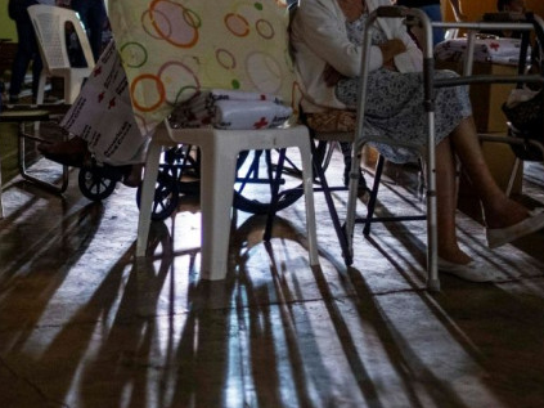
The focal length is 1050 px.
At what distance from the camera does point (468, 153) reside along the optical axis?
11.6 feet

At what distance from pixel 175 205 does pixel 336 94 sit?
3.05ft

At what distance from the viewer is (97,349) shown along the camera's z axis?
2.61 m

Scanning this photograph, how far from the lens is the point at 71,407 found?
87.6 inches

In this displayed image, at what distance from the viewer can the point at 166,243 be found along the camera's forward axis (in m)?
3.84

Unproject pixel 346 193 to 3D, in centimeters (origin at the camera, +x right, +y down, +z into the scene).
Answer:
(36, -5, 519)

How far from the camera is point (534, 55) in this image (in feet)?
13.3

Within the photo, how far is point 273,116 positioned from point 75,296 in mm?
874

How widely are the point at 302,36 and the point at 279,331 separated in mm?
1221

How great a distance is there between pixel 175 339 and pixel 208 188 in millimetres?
669

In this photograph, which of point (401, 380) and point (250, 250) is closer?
point (401, 380)

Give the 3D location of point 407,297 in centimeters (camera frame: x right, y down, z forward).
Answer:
(41, 29, 324)

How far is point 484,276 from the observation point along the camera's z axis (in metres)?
3.53

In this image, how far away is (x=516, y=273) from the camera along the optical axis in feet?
11.9

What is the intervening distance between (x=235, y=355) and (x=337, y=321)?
45cm

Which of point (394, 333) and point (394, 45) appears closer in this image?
point (394, 333)

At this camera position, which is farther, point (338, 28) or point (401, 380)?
point (338, 28)

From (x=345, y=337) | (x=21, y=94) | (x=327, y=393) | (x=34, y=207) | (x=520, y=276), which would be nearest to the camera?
(x=327, y=393)

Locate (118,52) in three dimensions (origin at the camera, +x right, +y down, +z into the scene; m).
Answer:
(-0.48, -0.48, 3.29)

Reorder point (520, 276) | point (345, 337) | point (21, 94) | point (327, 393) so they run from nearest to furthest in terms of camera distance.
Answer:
point (327, 393)
point (345, 337)
point (520, 276)
point (21, 94)

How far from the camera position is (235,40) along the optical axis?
11.5ft

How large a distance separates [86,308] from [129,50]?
2.79 ft

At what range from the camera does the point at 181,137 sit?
338cm
